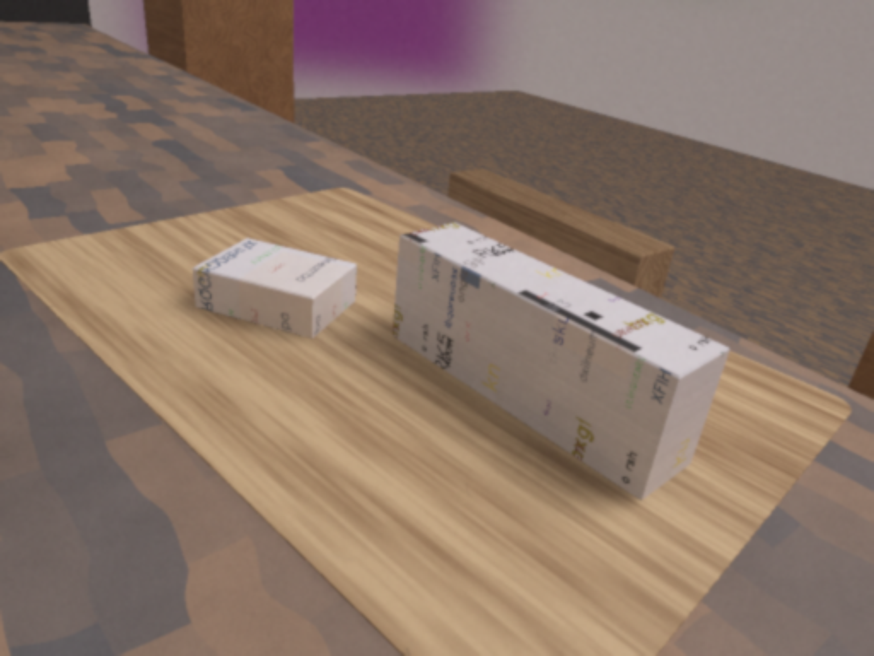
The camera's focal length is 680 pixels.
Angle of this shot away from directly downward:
62 deg
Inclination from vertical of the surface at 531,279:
90 deg
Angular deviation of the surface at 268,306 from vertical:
0 deg
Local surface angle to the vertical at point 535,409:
0 deg
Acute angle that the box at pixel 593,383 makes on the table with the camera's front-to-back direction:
45 deg
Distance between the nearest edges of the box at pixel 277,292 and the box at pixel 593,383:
3.3 cm
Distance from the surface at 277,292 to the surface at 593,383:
15.7 cm
